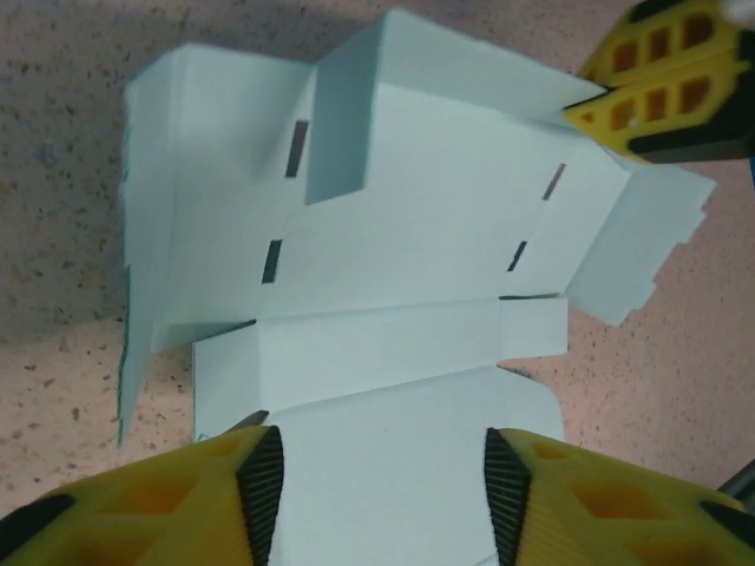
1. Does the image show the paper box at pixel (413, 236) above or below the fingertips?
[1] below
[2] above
2
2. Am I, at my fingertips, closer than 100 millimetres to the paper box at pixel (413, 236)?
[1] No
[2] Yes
1
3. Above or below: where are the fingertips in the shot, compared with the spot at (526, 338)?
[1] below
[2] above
1
